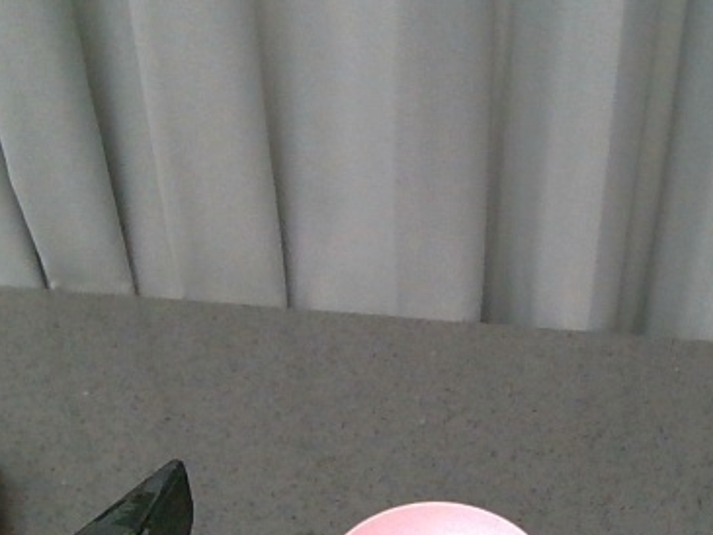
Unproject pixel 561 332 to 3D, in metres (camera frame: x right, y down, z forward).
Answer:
(0.176, 0.056, 0.653)

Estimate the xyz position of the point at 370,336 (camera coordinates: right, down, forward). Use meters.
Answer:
(0.012, 0.059, 0.657)

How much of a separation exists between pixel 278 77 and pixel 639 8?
27.3cm

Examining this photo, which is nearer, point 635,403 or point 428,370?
point 635,403

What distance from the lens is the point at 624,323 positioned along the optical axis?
2.262 feet

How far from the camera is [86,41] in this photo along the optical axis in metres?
0.640

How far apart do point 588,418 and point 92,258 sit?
17.83 inches

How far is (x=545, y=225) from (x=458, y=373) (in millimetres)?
147

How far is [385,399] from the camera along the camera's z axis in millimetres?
581

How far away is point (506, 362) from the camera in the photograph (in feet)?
2.025

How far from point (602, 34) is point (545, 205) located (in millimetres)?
146

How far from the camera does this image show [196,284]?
2.345 ft

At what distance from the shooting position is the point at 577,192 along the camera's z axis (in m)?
0.612

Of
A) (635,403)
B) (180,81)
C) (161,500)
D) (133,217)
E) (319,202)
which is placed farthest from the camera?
(133,217)

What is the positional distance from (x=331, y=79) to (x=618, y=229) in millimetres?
260

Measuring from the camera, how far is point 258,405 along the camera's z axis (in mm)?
584

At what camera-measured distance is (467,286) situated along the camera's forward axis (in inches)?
26.51

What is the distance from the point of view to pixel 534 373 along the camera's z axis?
0.602 m

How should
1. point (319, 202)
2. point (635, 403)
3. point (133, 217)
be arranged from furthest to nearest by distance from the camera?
point (133, 217)
point (319, 202)
point (635, 403)

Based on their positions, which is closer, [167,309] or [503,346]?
[503,346]

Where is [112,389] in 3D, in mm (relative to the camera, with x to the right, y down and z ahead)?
(-186, 94, 612)

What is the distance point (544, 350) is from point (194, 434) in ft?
0.927

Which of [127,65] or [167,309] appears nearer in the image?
[127,65]
